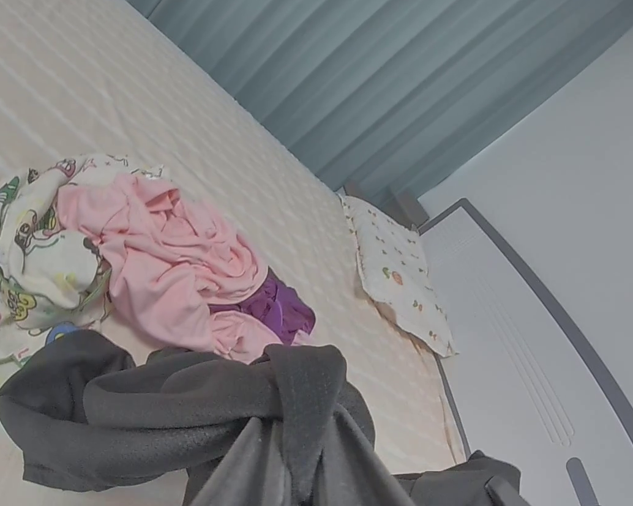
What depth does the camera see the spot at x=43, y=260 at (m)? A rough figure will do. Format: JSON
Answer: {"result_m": 0.21}
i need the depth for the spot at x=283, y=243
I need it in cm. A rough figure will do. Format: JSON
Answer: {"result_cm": 72}
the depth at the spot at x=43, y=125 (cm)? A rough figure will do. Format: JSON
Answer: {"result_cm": 34}
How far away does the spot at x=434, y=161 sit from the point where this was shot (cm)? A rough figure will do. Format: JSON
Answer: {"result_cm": 169}
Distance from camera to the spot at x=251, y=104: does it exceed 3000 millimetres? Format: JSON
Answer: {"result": false}
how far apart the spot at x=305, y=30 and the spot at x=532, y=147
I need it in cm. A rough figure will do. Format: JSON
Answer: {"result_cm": 122}
